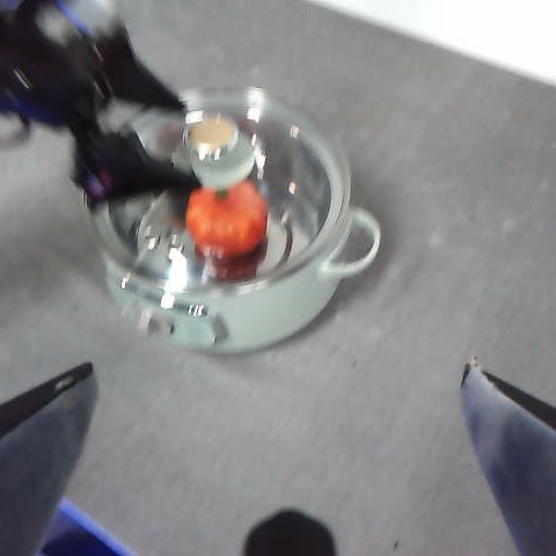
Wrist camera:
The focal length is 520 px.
Question: In the direction the gripper is pointing, how far off is the small orange pumpkin located at column 226, row 220? Measure in centimetres. Just the number.
Answer: 36.6

Question: What lateral correction lines the TCP up with the small orange pumpkin located at column 226, row 220? Measure in centimetres.
Answer: left by 5.1

